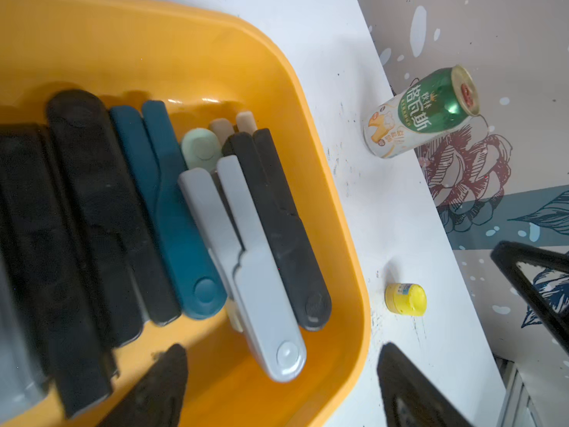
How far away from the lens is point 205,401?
182 mm

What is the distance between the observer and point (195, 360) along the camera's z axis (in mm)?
187

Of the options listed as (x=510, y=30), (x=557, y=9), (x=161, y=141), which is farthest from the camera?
(x=510, y=30)

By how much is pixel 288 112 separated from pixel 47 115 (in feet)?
0.488

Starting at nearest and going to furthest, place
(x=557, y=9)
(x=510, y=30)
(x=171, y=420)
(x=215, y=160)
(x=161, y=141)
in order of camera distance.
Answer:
1. (x=171, y=420)
2. (x=161, y=141)
3. (x=215, y=160)
4. (x=557, y=9)
5. (x=510, y=30)

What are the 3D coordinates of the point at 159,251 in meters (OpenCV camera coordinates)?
(-0.079, 0.022, 0.164)

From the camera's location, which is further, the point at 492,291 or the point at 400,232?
the point at 492,291

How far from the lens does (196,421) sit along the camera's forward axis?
0.174 meters

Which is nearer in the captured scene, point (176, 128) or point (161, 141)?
point (161, 141)

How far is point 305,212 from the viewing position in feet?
0.692

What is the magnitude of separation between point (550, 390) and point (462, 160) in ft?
1.357

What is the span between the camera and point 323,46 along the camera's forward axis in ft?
1.103

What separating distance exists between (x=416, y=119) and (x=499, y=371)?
1.626ft

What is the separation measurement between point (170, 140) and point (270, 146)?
0.069m

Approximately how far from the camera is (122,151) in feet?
0.531

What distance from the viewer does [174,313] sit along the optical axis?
0.159 meters

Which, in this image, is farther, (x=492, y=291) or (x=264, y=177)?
(x=492, y=291)

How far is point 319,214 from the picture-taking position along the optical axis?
0.666 feet

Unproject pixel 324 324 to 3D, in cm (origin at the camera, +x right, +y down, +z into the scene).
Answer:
(2.9, 7.4, 18.8)

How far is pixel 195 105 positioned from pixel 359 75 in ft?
0.860

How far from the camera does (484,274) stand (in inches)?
18.95

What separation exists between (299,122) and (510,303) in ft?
1.694

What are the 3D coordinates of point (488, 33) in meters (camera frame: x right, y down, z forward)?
(0.282, -0.233, 0.357)
